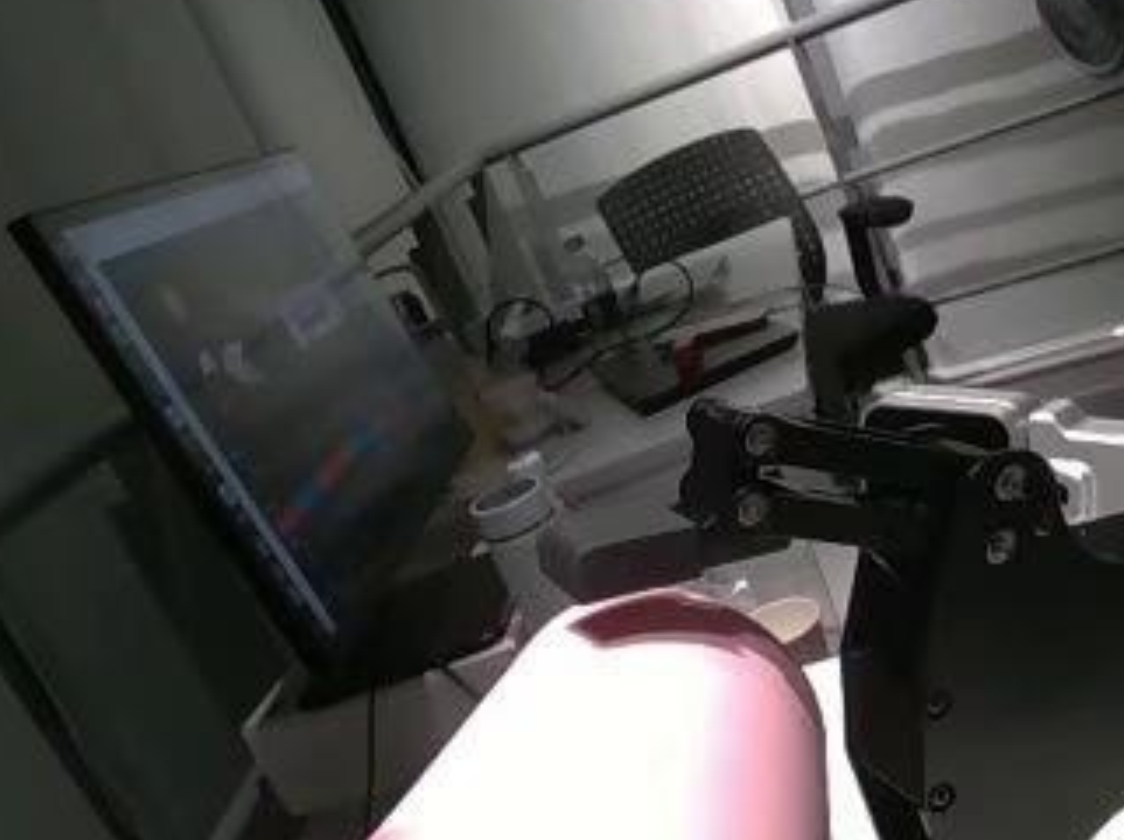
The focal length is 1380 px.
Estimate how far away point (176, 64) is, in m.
2.193
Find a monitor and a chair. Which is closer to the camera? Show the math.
Monitor: pixel (274, 418), depth: about 107.8 cm
Chair: pixel (709, 208), depth: about 281.8 cm
Comparison: 107.8 < 281.8
Answer: monitor
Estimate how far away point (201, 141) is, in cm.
219.1
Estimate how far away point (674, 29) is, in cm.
317.1
